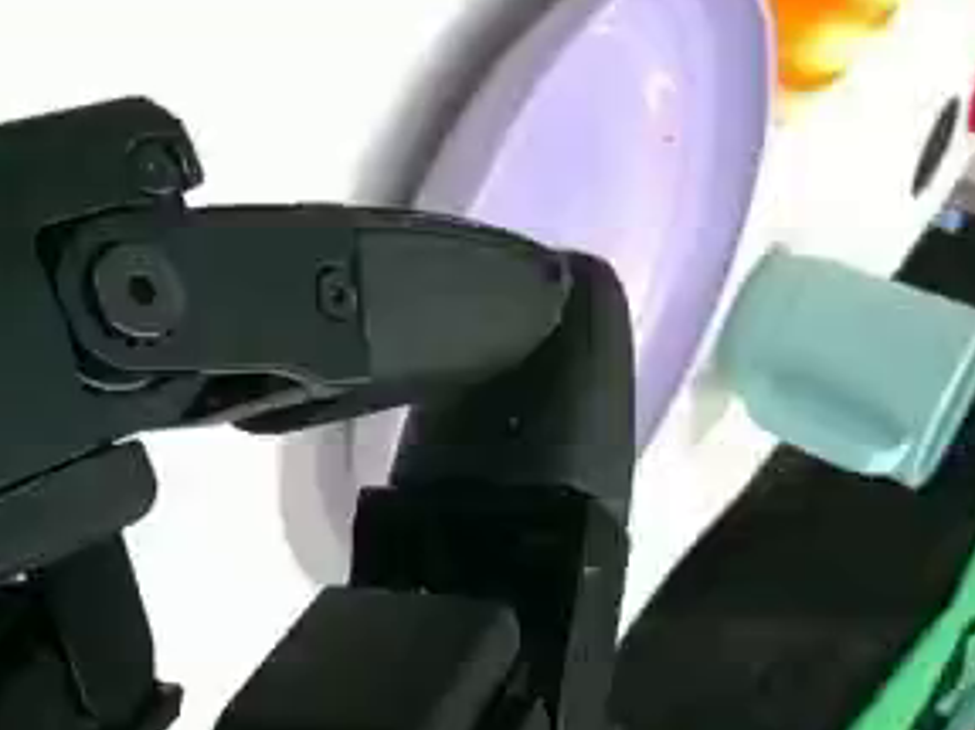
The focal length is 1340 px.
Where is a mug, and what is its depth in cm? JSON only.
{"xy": [851, 368], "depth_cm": 52.8}
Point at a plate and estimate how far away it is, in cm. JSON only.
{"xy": [613, 147], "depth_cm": 37.8}
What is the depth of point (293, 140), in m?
0.258
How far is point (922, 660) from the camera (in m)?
1.027
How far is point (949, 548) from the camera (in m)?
1.038
